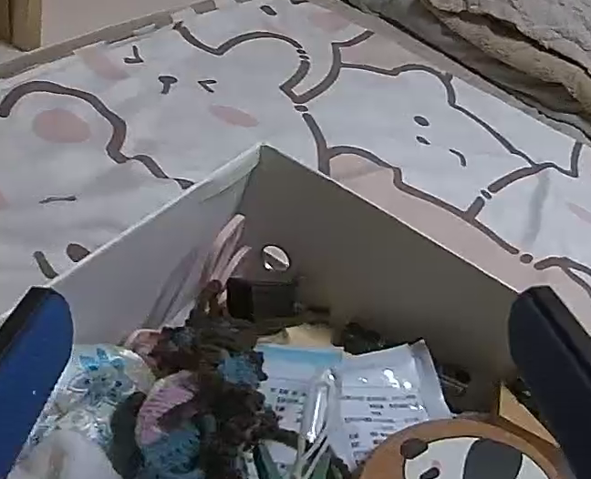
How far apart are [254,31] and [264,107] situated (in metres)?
0.163

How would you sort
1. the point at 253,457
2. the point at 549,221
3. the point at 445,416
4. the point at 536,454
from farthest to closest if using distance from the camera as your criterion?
the point at 549,221 → the point at 445,416 → the point at 536,454 → the point at 253,457

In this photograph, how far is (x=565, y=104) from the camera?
75.8 cm

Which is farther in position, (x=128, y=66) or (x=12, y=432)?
(x=128, y=66)

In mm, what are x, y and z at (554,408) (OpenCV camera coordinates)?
(47, 33, 93)

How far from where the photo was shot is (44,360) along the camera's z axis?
96 millimetres

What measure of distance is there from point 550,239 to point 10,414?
0.548 meters

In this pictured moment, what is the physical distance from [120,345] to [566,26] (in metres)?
0.777

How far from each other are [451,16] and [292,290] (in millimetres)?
633

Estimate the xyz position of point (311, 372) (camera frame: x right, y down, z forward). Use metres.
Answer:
(0.008, 0.063, 0.259)

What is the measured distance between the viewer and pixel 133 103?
470 mm

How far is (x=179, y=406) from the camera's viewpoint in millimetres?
203

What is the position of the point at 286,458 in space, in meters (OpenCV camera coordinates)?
(-0.003, 0.093, 0.223)

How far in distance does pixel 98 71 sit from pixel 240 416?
0.384 m

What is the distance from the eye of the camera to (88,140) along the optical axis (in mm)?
410

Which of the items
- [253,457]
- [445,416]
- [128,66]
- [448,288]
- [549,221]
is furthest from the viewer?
[549,221]

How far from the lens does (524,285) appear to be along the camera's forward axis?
47.6cm

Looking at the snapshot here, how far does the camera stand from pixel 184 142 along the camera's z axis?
0.463 m

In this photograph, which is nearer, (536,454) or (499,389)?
(536,454)

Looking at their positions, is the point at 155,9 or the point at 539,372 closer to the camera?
the point at 539,372

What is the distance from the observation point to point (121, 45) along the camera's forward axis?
0.511 m

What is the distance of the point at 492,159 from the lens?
61.8cm

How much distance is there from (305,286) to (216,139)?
0.206 meters
